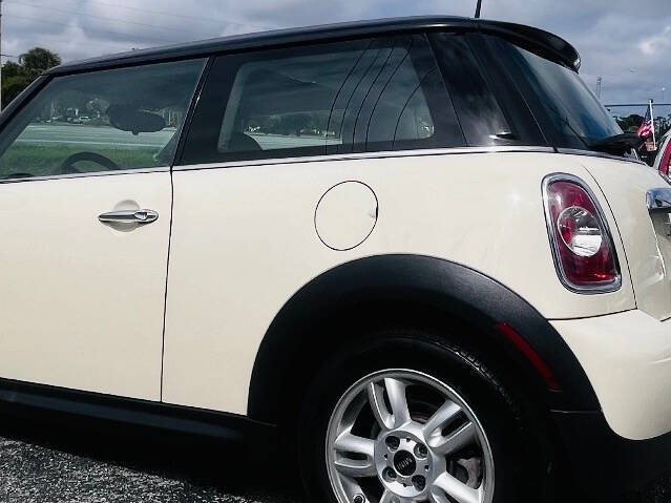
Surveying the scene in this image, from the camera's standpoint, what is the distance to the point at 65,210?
311cm

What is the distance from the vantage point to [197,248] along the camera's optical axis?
2793 mm

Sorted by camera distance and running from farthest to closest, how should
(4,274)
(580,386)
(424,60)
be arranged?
(4,274) → (424,60) → (580,386)

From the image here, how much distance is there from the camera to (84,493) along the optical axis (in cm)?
311

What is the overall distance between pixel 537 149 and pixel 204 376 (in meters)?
1.19

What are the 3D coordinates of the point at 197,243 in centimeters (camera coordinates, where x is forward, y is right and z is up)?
(280, -43, 3)

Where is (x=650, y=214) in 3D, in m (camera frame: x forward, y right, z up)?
(2.67, 0.88, 0.10)

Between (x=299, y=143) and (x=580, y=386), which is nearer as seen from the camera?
(x=580, y=386)

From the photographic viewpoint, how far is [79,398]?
10.1 feet

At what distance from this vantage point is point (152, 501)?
10.1 feet

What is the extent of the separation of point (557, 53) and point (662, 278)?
0.93 metres

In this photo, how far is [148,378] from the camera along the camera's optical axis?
2898 millimetres

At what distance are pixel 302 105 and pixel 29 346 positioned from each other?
1.32 meters

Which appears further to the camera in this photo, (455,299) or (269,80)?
(269,80)

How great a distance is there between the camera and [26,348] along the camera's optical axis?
10.5ft

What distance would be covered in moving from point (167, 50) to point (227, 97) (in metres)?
0.38

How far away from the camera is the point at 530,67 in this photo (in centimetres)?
279

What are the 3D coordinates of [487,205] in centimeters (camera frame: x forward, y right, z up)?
(240, 39, 12)

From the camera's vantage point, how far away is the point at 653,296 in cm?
257

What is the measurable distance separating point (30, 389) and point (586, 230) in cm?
199

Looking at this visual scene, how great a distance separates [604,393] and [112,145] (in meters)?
1.87

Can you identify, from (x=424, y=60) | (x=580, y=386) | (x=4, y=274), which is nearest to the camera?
(x=580, y=386)
